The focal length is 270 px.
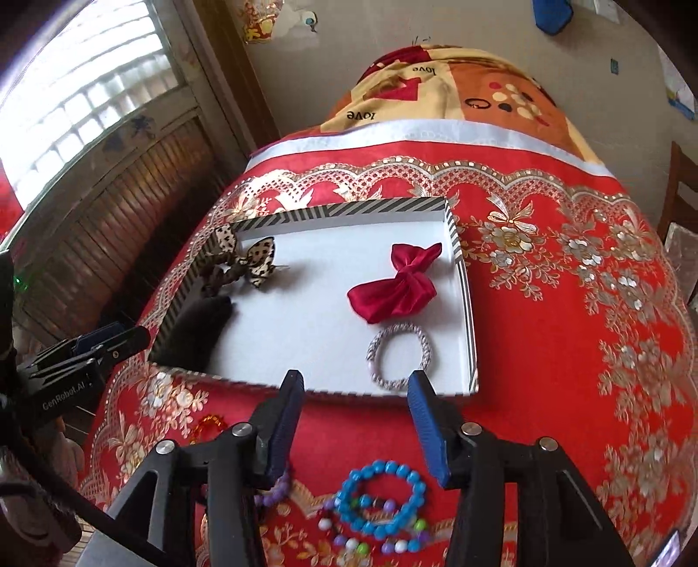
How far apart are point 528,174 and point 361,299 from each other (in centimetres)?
30.8

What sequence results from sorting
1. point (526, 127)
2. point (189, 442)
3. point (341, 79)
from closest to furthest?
point (189, 442), point (526, 127), point (341, 79)

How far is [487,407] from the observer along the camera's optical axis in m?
0.181

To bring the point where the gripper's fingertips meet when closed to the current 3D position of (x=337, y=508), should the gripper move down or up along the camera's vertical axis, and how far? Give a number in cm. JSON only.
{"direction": "down", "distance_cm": 10.4}

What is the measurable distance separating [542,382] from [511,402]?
0.113 feet

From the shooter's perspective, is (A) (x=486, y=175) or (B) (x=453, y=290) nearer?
(B) (x=453, y=290)

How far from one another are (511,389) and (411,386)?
12.6 centimetres

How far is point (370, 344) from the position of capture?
0.226 metres

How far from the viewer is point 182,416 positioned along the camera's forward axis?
0.763ft

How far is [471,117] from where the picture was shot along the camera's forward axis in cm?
32.2

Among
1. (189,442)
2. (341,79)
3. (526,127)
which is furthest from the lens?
(341,79)

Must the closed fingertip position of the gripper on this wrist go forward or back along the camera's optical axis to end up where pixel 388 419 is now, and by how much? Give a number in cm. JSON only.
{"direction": "forward", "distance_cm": 6.6}

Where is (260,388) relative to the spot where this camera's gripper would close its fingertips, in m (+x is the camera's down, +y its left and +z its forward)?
(0.028, 0.076, 0.076)

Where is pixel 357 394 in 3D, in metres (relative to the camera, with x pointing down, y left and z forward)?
(0.057, -0.004, 0.174)

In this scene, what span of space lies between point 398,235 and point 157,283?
20.69 inches

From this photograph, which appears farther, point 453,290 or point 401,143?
point 401,143

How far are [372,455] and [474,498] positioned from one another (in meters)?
0.149

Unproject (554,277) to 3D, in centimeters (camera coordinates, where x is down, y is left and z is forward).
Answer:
(-3.5, -21.8, 22.8)

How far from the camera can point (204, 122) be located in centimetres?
49.2

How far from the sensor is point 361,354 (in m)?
0.230

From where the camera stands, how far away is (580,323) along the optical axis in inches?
7.58

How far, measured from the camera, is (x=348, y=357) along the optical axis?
9.09 inches

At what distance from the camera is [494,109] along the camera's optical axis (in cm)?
32.4

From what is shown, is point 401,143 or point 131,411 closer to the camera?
point 131,411

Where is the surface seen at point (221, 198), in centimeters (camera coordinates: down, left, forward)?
(-22.8, 26.5, 47.1)

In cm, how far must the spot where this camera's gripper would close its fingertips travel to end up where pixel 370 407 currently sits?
8.6

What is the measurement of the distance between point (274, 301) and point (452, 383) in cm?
20.0
